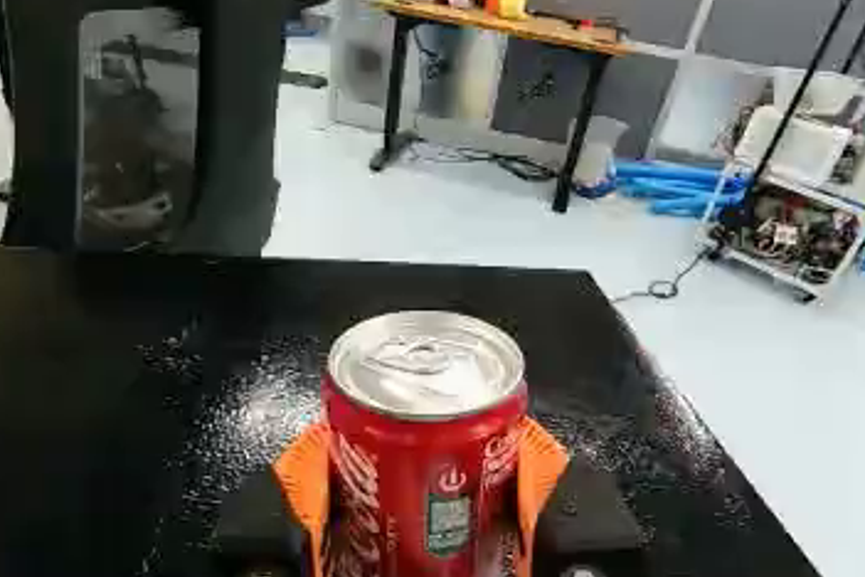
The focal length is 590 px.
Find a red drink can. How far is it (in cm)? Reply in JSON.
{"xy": [425, 464], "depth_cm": 14.6}
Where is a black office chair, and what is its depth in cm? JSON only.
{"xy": [141, 72], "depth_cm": 50.6}
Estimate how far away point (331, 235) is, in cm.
225.5
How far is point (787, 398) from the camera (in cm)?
181.5
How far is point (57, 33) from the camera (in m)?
0.44
